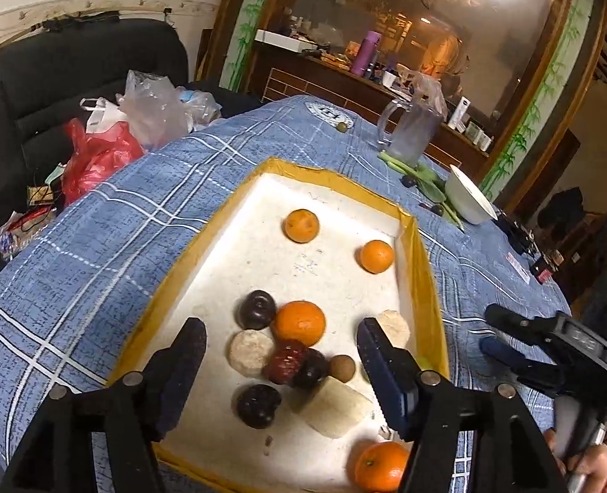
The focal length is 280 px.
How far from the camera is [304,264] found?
250 millimetres

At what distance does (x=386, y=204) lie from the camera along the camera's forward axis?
309 millimetres

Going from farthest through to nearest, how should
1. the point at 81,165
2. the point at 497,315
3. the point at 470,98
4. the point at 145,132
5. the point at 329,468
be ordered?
the point at 470,98 → the point at 145,132 → the point at 81,165 → the point at 497,315 → the point at 329,468

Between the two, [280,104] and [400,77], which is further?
[400,77]

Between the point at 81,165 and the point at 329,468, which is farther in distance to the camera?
the point at 81,165

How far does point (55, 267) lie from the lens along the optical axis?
13.6 centimetres

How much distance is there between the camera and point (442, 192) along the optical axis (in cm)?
52.0

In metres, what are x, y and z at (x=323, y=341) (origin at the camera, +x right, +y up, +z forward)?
(0.016, -0.071, 0.203)

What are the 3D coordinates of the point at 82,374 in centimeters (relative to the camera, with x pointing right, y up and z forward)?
(-12.0, -7.1, 10.6)

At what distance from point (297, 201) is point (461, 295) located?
0.776 ft

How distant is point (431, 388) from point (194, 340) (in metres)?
0.082

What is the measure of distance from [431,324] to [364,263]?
0.092m

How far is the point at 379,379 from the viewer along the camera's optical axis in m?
0.086

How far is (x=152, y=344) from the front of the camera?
139 millimetres

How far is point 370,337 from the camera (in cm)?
10.0

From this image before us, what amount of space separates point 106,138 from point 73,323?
560 mm

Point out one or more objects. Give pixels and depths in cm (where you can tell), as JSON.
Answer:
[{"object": "red date", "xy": [286, 362], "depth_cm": 14.9}, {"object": "white bowl", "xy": [467, 199], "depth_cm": 45.9}, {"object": "glass jug", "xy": [413, 131]}, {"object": "small brown fruit", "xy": [341, 367], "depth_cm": 17.0}]

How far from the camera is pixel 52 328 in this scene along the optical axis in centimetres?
10.7
